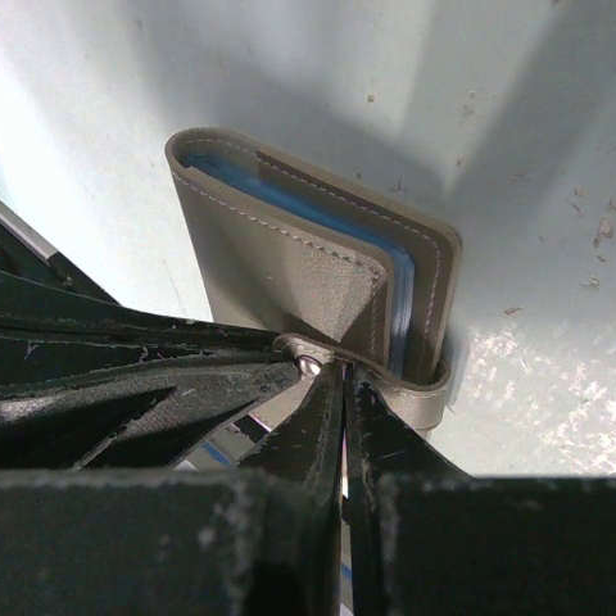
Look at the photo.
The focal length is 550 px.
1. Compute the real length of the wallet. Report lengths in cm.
7.6 centimeters
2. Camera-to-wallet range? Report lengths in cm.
12.6 centimeters
